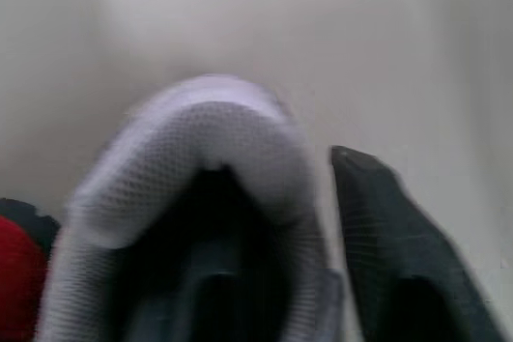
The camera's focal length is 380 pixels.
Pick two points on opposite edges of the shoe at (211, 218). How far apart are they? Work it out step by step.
Real size: about 4.3 cm
Edges: (69, 218), (316, 218)
Apparent size = 316 - 69 = 247 px
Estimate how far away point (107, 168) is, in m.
0.062
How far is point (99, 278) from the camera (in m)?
0.063
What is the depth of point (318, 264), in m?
0.069
